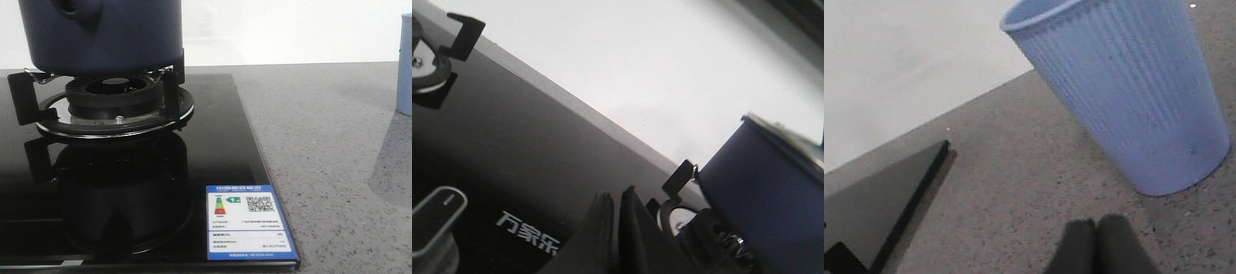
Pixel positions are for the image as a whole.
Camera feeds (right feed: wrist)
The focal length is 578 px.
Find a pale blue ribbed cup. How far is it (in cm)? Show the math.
Location: (1122, 64)
Edge pixels: (1067, 108), (1198, 42)
Span in the image = √((1198 − 1067)² + (108 − 42)²) = 147 px
Physical span ≈ 6.5 cm
Depth = focal length × physical span / span in the image = 578 × 6.5 / 147 = 25.6 cm
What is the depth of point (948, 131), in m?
0.54
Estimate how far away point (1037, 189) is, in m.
0.35
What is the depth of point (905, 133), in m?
0.62
